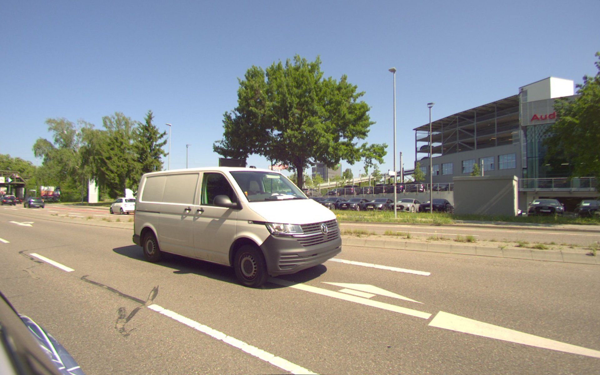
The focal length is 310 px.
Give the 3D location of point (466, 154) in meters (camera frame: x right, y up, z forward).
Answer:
(41.83, 7.60, 76.33)

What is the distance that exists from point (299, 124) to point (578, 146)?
1812 centimetres

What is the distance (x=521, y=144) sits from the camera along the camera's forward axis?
63.0 meters

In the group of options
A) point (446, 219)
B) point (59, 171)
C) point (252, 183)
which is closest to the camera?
point (252, 183)

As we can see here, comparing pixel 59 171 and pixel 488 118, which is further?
pixel 488 118

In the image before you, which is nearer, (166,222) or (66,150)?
(166,222)

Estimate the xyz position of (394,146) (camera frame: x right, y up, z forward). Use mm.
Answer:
(6970, 2714, 21952)

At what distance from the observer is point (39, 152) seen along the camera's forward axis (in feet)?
211

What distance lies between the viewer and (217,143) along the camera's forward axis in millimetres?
27039

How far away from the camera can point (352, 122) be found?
947 inches

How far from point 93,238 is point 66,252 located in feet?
8.50

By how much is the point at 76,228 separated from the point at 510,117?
7896 cm

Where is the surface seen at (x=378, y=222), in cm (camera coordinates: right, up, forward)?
(495, -208, 1846)

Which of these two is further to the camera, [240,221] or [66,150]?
[66,150]

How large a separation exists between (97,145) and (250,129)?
127 feet

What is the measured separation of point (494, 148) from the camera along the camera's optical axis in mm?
68735

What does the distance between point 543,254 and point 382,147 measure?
24143mm

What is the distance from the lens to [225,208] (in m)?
5.43

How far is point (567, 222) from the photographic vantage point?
16.3 meters

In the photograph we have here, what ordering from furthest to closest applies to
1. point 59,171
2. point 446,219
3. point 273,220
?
point 59,171, point 446,219, point 273,220

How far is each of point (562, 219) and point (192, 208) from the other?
20.3m

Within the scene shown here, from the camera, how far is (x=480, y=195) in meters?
21.7

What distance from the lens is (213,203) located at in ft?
18.1
